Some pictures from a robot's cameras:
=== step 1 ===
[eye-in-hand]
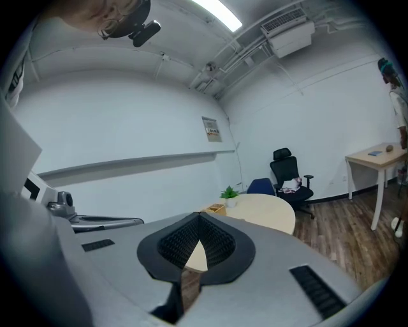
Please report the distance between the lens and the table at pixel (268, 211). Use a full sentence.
Measured from the camera, the table at pixel (268, 211) is 0.56 m away.
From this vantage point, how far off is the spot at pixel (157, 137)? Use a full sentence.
The distance from the camera to the spot at pixel (157, 137) is 1.14 m.
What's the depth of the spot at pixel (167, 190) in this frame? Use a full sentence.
The range from the camera to the spot at pixel (167, 190) is 1.22 m.
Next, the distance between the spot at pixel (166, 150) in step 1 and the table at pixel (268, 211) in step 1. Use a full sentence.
The real-world distance between the spot at pixel (166, 150) in step 1 and the table at pixel (268, 211) in step 1 is approximately 1.22 m.
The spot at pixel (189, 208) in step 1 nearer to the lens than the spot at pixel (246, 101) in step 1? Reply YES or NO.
YES
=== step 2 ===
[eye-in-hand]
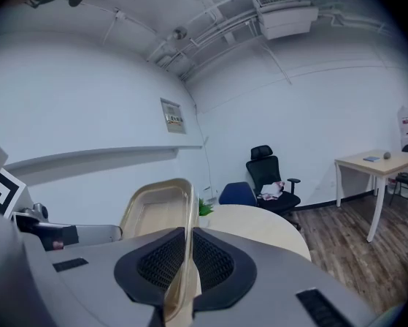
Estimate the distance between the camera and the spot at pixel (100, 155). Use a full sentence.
Measured from the camera, the spot at pixel (100, 155) is 0.75 m away.
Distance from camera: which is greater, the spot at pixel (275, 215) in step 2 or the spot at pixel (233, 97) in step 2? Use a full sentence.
Between the spot at pixel (275, 215) in step 2 and the spot at pixel (233, 97) in step 2, the more distant from the lens is the spot at pixel (233, 97) in step 2.
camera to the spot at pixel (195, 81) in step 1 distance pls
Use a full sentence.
Judging by eye, the spot at pixel (195, 81) in step 1 is 1.71 m from the camera.
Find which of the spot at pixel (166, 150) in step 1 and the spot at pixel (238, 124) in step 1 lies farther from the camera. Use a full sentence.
Depth comparison of the spot at pixel (166, 150) in step 1 and the spot at pixel (238, 124) in step 1: the farther is the spot at pixel (238, 124) in step 1.
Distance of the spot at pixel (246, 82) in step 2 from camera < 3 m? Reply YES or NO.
YES
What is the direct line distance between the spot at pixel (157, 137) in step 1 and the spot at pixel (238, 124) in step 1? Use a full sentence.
The spot at pixel (238, 124) in step 1 lies at a distance from the spot at pixel (157, 137) in step 1 of about 1.82 m.
